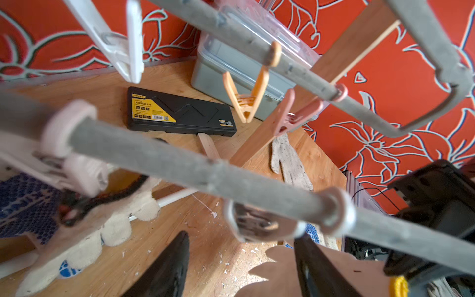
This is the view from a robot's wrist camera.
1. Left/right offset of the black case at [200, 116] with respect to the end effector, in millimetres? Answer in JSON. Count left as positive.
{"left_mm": 96}
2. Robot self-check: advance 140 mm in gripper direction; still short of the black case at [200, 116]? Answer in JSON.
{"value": true}
